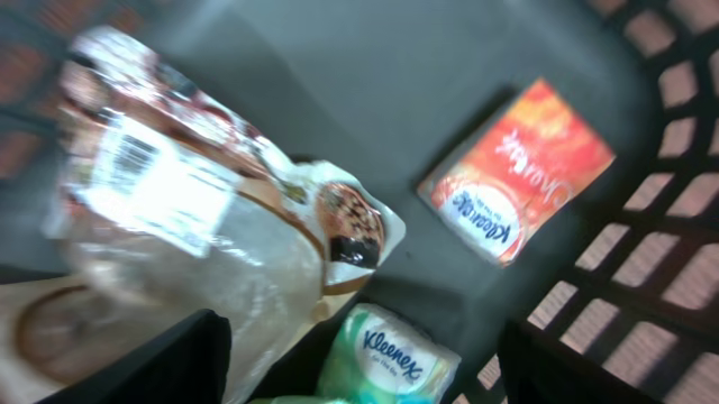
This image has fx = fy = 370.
I want to know how far the spot at pixel (67, 366) is from the spot at pixel (126, 62). Use m. -> roughly 0.118 metres
I want to know how far the spot at pixel (580, 287) is from the spot at pixel (207, 267). Use m. -> roughly 0.166 metres
I want to know how far the spot at pixel (618, 288) is from the spot at pixel (115, 218). Use m. -> roughly 0.207 metres
Please tell me the depth of the spot at pixel (115, 218) as seen from the camera. Use m. -> Its depth is about 0.144 metres.
